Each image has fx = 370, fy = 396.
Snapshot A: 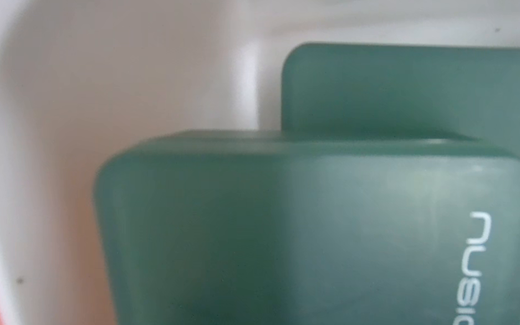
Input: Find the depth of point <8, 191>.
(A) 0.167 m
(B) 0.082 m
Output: (B)
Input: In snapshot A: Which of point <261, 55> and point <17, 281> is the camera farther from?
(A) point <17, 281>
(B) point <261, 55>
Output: (B)
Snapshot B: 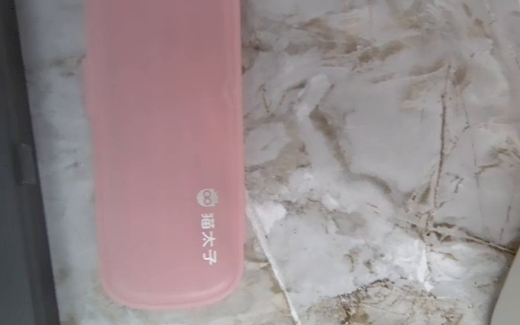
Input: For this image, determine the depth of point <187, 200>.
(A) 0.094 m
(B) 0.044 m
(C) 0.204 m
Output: (C)
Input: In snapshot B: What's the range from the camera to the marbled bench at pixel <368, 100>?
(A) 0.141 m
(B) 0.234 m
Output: (B)
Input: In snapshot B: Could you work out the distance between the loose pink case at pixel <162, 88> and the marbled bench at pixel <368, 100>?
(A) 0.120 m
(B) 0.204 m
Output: (A)
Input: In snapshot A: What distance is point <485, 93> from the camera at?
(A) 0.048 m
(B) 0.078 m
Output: (B)
